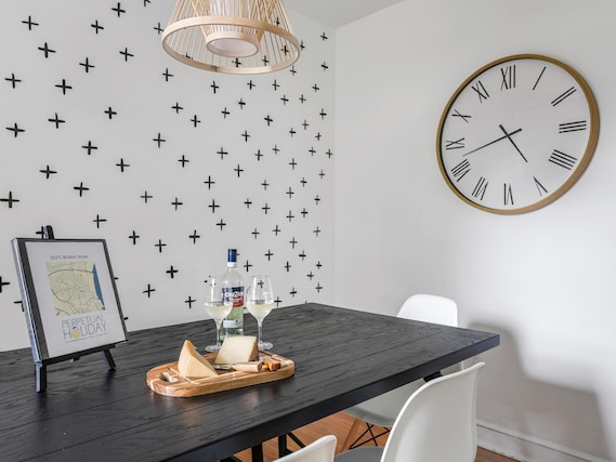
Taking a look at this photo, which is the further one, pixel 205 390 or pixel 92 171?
pixel 92 171

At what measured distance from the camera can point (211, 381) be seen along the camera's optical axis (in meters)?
1.06

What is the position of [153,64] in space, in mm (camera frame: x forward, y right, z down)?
(2216, -771, -830)

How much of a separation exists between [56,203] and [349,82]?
1977mm

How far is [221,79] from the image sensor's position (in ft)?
8.18

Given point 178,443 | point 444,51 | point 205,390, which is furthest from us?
point 444,51

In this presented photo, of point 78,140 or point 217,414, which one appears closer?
point 217,414

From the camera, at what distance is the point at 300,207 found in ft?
9.62

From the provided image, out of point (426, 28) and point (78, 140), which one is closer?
point (78, 140)

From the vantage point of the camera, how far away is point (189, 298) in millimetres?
2377

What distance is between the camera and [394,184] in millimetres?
2749

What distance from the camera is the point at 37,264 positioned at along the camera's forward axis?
43.0 inches

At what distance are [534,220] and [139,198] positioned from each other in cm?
191

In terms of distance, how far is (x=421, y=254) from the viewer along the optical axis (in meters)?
2.60

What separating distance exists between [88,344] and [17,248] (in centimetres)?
29

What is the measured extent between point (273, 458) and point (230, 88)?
199cm

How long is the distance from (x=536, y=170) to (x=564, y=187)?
153 millimetres

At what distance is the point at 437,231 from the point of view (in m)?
2.52

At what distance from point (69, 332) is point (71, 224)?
3.32ft

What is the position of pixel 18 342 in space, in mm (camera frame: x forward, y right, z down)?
(1848, -1203, 464)

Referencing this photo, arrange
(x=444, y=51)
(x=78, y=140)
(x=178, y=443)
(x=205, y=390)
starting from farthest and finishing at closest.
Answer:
(x=444, y=51) > (x=78, y=140) > (x=205, y=390) > (x=178, y=443)

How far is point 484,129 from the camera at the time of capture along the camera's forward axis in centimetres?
231

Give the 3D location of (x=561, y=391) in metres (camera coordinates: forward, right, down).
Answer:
(2.08, 1.17, 0.74)
